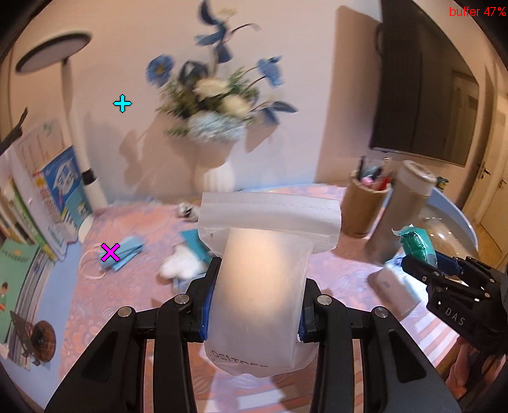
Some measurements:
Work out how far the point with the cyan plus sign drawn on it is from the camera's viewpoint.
31.5 cm
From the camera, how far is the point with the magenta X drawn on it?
28.4 cm
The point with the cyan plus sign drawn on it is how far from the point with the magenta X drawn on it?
32.1 cm
